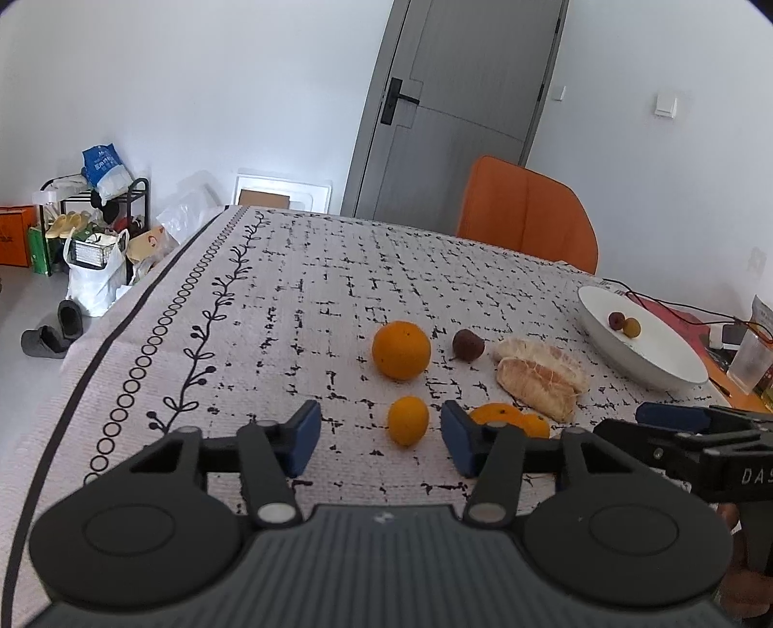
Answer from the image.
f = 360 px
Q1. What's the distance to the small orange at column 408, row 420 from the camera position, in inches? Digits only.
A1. 7.2

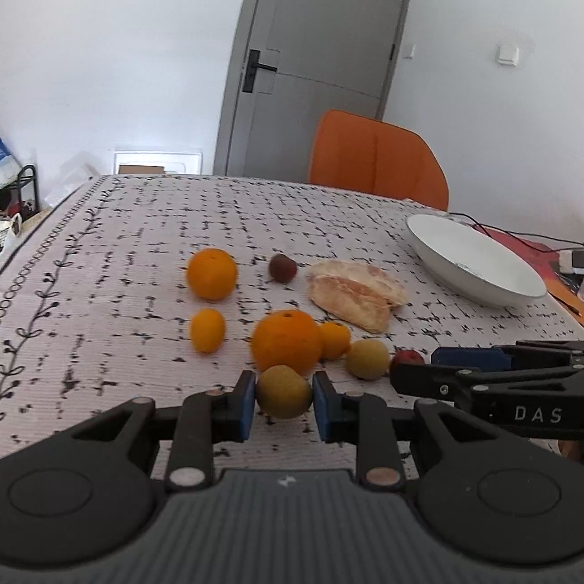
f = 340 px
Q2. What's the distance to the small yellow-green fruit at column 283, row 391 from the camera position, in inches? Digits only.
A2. 5.2

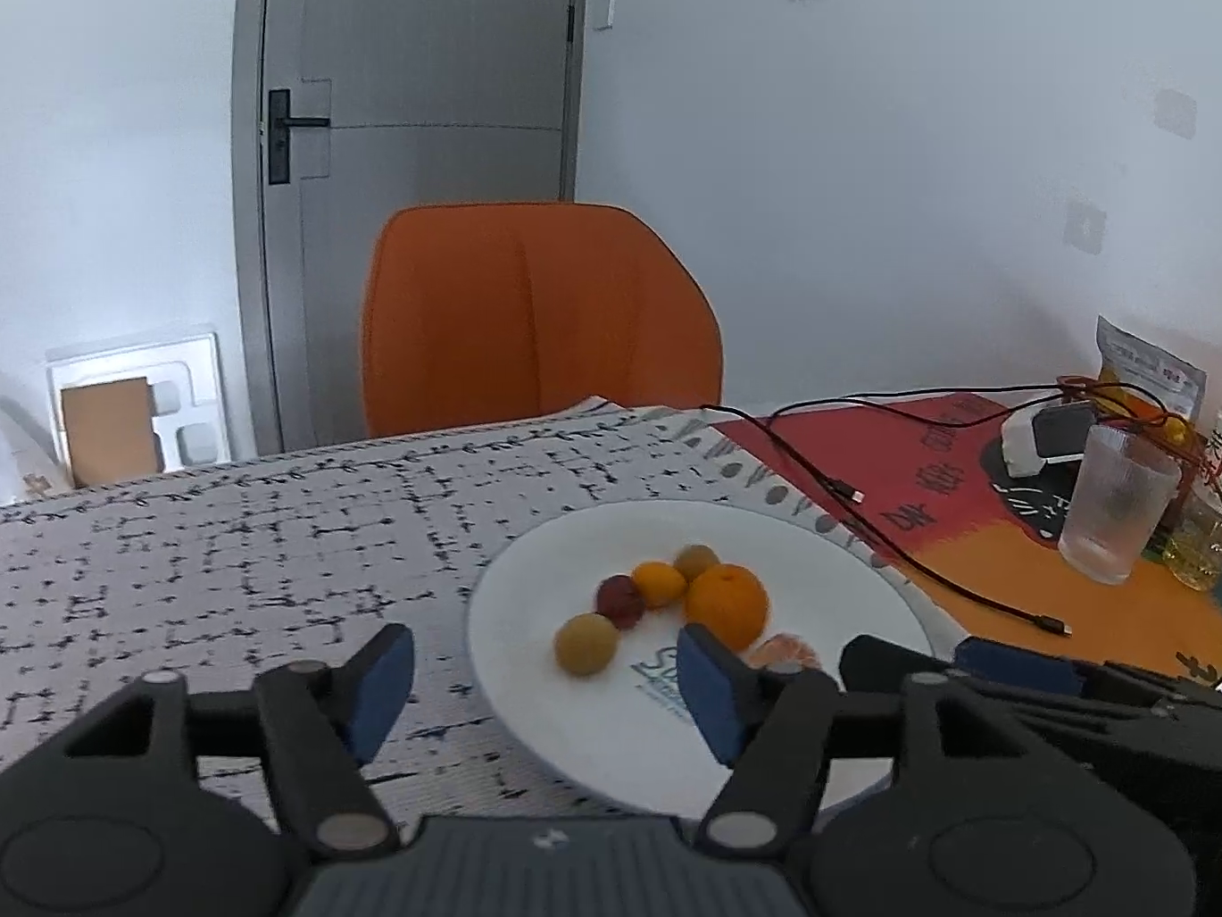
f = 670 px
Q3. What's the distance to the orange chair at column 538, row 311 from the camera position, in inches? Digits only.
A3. 32.0

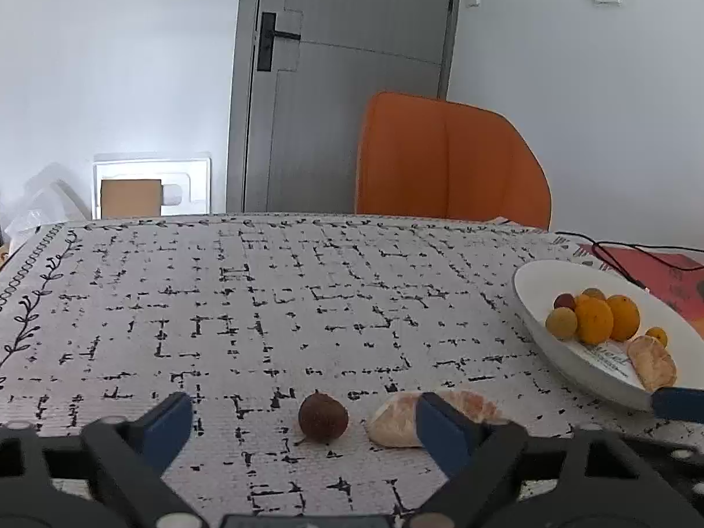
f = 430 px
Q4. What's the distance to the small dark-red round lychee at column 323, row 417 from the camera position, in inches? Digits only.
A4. 8.1

